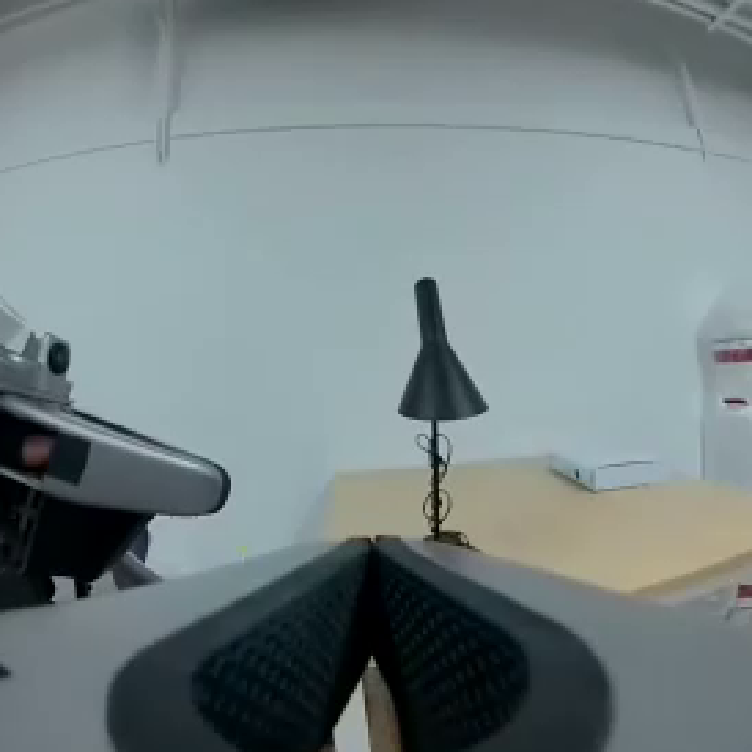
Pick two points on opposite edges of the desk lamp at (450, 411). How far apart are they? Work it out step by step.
True span: about 12.0 cm
Edge pixels: (402, 406), (478, 415)
Span in pixels = sqrt((478 - 402)^2 + (415 - 406)^2) = 77 px
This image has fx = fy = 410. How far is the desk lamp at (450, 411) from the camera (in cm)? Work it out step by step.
Distance from the camera = focal length * true span / span in pixels = 410 * 12.0 / 77 = 63.9 cm
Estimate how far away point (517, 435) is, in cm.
154.4
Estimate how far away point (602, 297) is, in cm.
163.0
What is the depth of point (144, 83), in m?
1.58
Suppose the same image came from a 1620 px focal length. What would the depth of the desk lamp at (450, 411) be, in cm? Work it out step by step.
Distance from the camera = focal length * true span / span in pixels = 1620 * 12.0 / 77 = 252.5 cm
